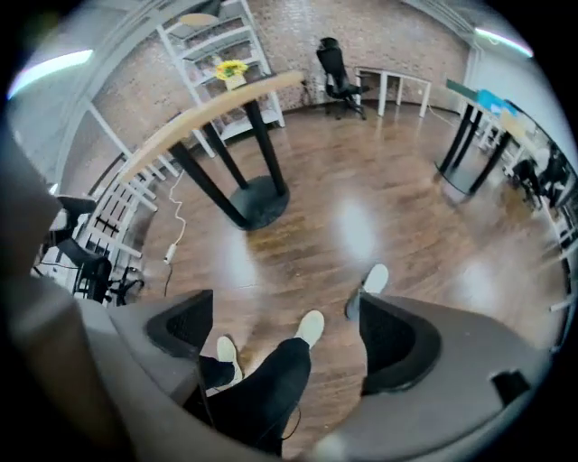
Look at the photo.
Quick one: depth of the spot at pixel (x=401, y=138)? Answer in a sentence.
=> From where the picture was taken, the spot at pixel (x=401, y=138) is about 1266 millimeters away.
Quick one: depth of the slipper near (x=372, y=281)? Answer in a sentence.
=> From where the picture was taken, the slipper near (x=372, y=281) is about 660 millimeters away.
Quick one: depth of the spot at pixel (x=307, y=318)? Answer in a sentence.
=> From where the picture was taken, the spot at pixel (x=307, y=318) is about 656 millimeters away.
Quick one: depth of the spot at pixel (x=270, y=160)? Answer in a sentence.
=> From where the picture was taken, the spot at pixel (x=270, y=160) is about 846 millimeters away.
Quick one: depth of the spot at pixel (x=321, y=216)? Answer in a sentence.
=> From where the picture was taken, the spot at pixel (x=321, y=216) is about 968 millimeters away.
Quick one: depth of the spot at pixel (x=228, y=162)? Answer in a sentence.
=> From where the picture was taken, the spot at pixel (x=228, y=162) is about 1026 millimeters away.
